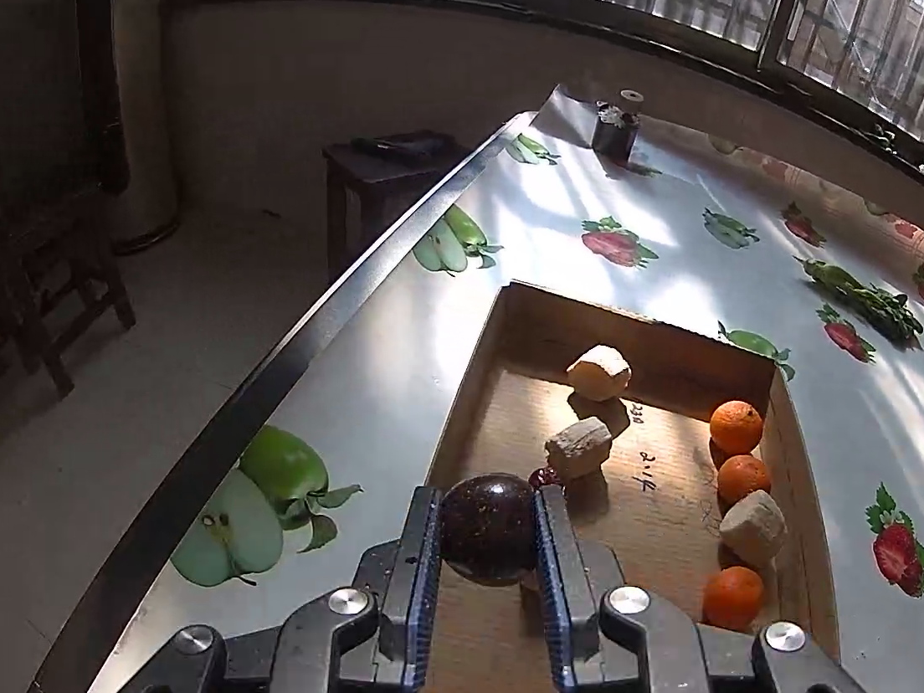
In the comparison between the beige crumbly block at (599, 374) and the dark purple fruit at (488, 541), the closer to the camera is the dark purple fruit.
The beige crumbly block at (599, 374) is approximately 34 millimeters in width.
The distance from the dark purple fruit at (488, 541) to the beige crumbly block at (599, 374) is 205 millimeters.
